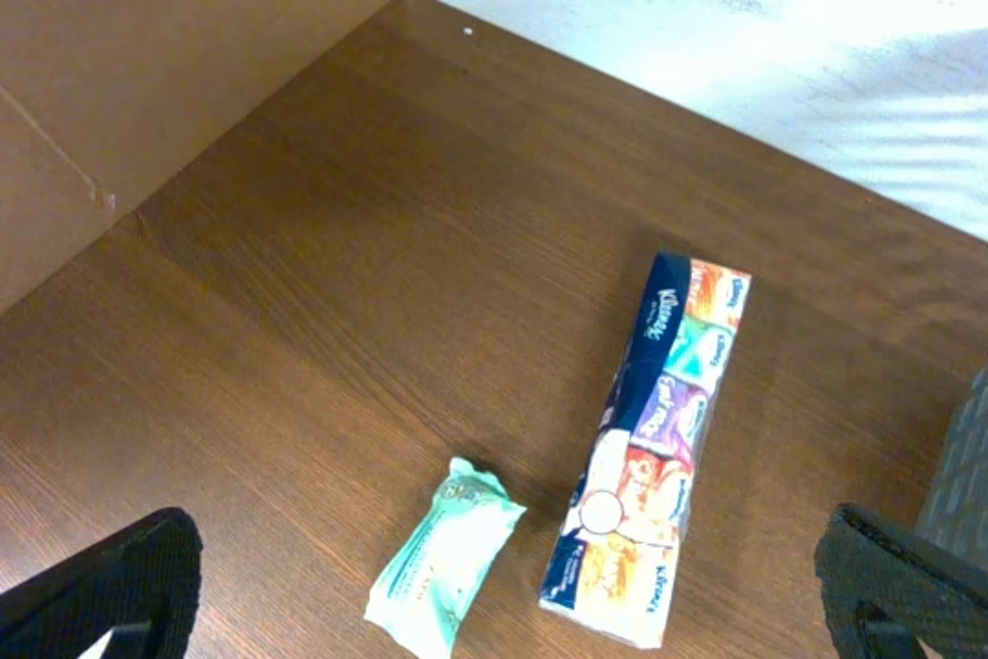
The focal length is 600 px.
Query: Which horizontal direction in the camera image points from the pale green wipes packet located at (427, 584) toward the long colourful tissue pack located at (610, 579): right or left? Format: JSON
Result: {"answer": "right"}
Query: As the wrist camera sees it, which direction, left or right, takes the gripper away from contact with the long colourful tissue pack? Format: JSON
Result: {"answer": "left"}
